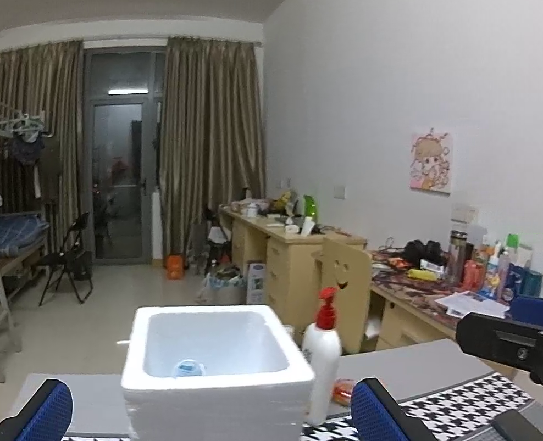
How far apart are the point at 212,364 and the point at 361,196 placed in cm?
197.4

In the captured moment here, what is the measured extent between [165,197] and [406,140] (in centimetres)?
270.1

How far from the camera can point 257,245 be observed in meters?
2.769

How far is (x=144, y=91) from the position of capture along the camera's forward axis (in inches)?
142.38

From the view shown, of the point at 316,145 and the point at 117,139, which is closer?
the point at 316,145

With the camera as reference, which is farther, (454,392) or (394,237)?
(394,237)

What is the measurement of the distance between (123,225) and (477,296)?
363.4cm

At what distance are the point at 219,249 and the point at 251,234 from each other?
2.120 feet

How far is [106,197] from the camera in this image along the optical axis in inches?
142.00

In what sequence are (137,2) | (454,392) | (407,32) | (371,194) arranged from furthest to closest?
1. (137,2)
2. (371,194)
3. (407,32)
4. (454,392)

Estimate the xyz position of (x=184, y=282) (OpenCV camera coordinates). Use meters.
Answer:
(-0.871, 0.616, 3.298)

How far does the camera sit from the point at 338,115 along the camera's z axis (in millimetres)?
2483

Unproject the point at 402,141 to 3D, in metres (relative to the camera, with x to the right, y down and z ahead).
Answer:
(0.763, -0.472, 1.828)

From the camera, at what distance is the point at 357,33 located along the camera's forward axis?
2.131 m

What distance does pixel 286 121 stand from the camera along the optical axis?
3.391 metres

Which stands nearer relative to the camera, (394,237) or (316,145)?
(394,237)

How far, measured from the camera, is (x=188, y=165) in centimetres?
371.3

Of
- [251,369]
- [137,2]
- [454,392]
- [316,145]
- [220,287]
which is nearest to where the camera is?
[251,369]

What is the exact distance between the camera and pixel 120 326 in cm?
217.0

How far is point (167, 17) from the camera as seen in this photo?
3.447 m

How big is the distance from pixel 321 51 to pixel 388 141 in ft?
3.959

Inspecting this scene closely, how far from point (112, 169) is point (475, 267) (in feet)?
12.003

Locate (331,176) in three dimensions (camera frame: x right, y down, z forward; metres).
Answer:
(0.470, -0.351, 2.598)
